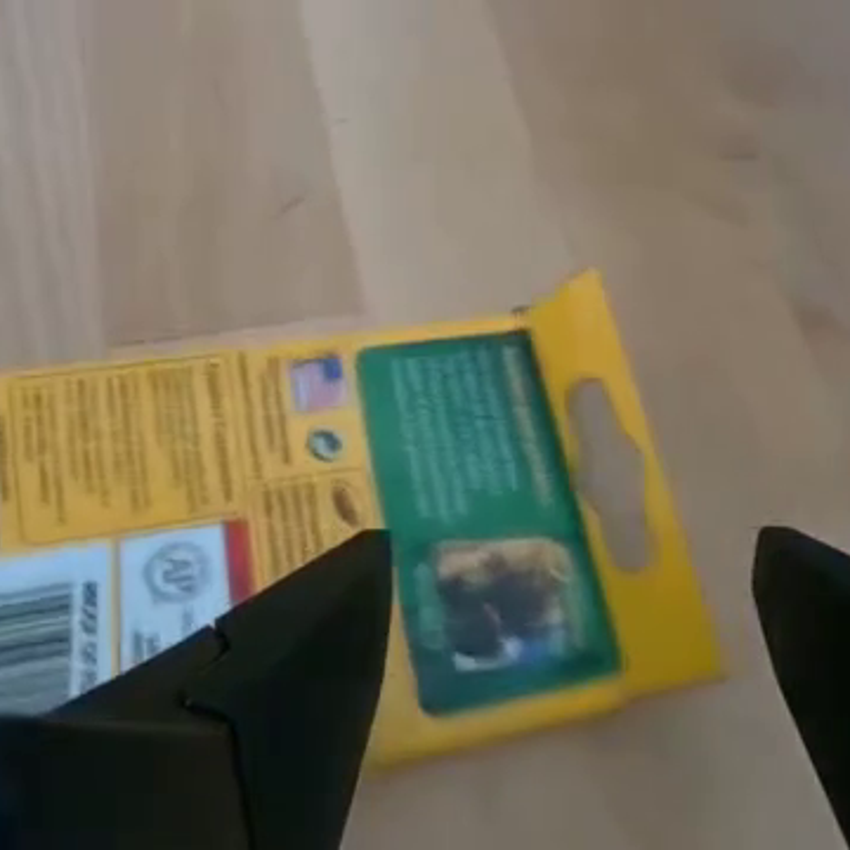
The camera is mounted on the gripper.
Q1. Is the green label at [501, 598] to your left, gripper-wise?
A1. Yes.

Q2. The green label relative to the end effector axis, up/down, as seen from the wrist camera?
A2. 0.6 inches down.

Q3. how much further forward from the gripper tips to the green label
A3. 0.5 inches.

